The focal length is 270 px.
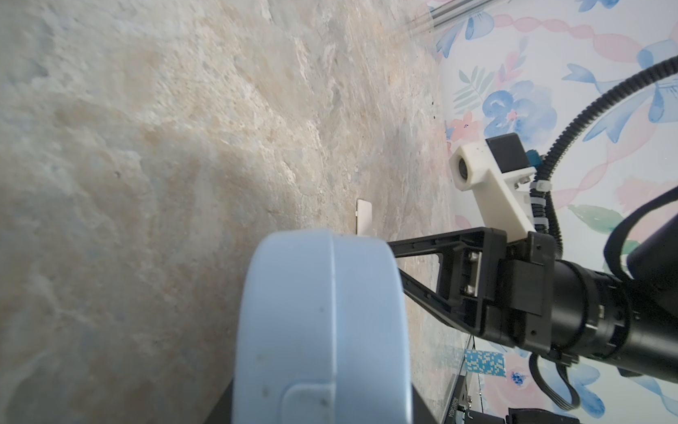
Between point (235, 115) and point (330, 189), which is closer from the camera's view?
point (235, 115)

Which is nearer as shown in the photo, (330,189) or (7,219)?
(7,219)

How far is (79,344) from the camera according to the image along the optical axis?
2.86 inches

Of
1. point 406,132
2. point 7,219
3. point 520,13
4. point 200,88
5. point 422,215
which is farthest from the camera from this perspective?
point 520,13

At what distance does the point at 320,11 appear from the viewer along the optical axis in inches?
8.12

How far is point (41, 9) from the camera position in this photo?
7.0 cm

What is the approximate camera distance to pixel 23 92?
2.61 inches

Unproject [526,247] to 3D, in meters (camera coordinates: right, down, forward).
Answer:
(0.115, 0.020, 0.177)

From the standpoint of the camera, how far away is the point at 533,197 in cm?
22.0

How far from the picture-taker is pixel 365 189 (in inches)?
9.64

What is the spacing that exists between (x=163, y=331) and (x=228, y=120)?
0.280 ft

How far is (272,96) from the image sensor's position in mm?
150

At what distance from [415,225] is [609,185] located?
1.586 feet

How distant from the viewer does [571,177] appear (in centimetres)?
60.5

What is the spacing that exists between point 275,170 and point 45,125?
9.1 centimetres

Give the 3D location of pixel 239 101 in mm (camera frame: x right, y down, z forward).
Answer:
(-49, -51, 130)

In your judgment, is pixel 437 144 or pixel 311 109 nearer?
pixel 311 109

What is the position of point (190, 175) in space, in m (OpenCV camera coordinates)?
(-0.060, -0.014, 0.105)

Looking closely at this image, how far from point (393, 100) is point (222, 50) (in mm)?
258

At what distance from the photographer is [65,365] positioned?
0.229ft

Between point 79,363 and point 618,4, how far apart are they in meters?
0.91

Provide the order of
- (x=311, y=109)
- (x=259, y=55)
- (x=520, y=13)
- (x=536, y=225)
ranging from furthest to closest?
(x=520, y=13), (x=536, y=225), (x=311, y=109), (x=259, y=55)

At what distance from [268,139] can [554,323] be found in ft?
0.68
